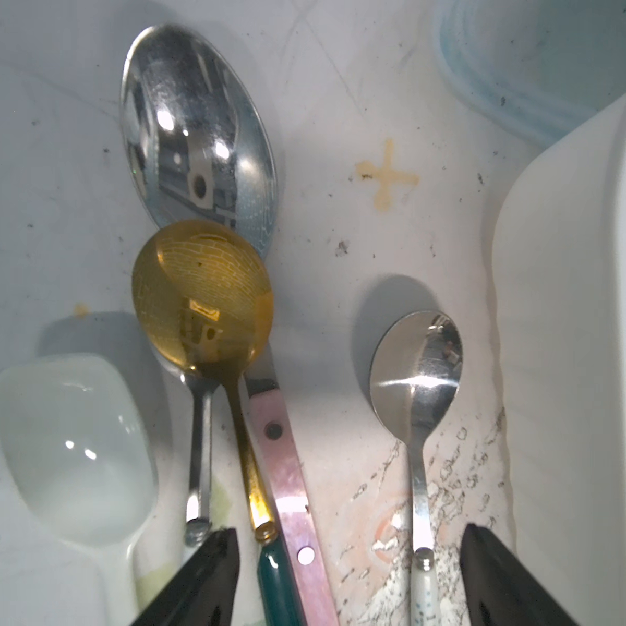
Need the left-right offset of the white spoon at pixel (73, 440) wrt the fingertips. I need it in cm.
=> 8.2 centimeters to the left to line up with the white spoon at pixel (73, 440).
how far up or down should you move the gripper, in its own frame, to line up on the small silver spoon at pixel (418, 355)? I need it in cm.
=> In gripper coordinates, the vertical correction needed to align with the small silver spoon at pixel (418, 355) is 2.8 centimeters up.
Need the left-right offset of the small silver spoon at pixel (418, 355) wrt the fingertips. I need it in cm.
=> 2.2 centimeters to the right to line up with the small silver spoon at pixel (418, 355).
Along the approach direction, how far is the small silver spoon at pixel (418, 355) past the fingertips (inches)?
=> 1.5 inches more.
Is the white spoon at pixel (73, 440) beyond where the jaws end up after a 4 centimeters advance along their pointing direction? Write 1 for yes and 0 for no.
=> 0
